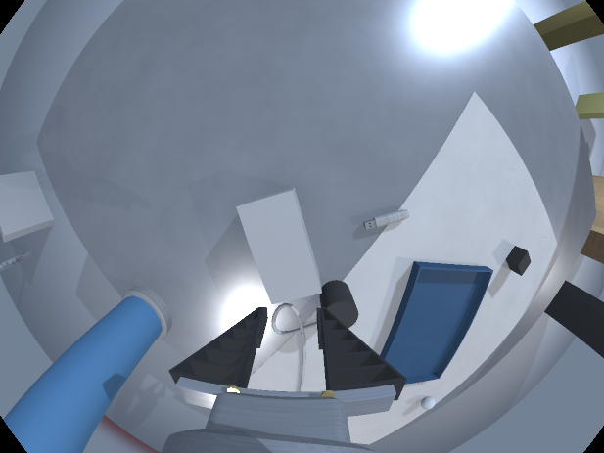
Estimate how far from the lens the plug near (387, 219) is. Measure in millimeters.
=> 232 mm
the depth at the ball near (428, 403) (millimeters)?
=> 306 mm
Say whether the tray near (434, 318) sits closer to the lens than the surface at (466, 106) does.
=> No
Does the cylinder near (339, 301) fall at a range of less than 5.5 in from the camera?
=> No
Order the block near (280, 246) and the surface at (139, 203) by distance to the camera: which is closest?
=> The block near (280, 246)
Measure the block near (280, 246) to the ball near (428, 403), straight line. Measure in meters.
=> 0.457 m
